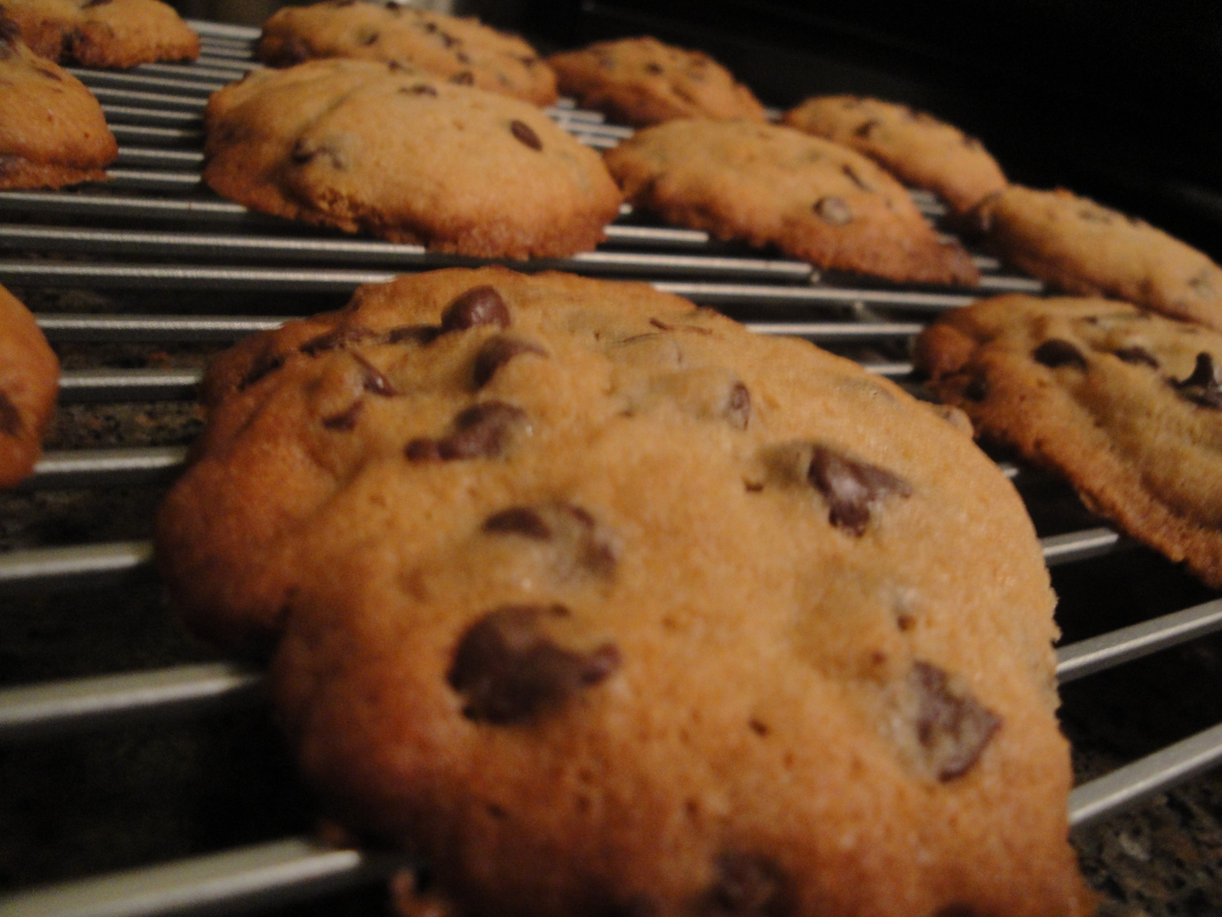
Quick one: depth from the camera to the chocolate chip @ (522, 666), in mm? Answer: 90 mm
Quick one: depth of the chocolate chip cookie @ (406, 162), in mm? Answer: 159 mm
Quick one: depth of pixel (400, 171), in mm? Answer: 158 mm
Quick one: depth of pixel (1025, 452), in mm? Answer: 149 mm
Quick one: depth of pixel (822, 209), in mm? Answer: 187 mm
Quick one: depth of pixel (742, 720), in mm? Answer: 93 mm
